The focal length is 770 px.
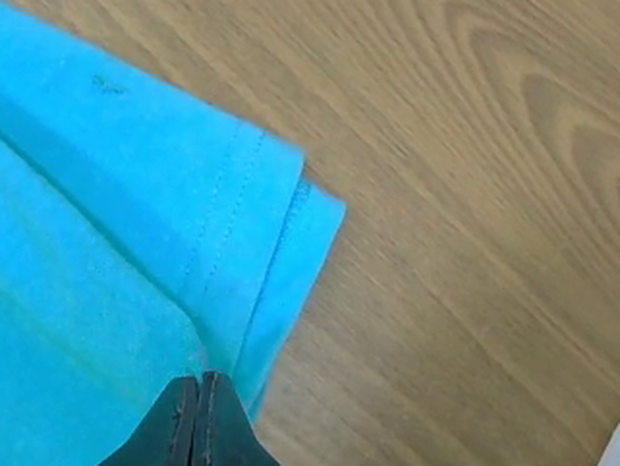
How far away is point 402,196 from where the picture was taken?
225mm

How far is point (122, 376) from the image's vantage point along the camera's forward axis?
20.1 centimetres

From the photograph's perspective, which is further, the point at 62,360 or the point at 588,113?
the point at 588,113

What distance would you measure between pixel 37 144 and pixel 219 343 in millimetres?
72

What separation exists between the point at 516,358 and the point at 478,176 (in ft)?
0.181

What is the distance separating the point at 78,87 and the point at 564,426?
173mm

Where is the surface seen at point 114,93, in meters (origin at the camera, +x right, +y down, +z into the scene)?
(-0.053, -0.037, 0.204)

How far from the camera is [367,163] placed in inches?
8.77

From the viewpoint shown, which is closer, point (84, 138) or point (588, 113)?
point (84, 138)

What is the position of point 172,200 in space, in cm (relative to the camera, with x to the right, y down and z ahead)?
(-3.7, -0.9, 20.6)

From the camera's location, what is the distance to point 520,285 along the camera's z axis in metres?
0.233

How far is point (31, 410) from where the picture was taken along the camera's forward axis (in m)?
0.197

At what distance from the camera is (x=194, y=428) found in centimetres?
11.0

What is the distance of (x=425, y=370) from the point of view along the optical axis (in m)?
0.225

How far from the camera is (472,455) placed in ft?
0.749

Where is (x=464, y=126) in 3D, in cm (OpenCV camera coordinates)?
(4.4, -3.0, 23.0)

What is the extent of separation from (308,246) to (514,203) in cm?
6.4

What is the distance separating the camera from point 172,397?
0.125 metres

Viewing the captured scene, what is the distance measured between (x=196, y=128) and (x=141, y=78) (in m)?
0.020

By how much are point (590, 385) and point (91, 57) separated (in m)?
0.174

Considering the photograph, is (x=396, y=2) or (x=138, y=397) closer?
(x=138, y=397)
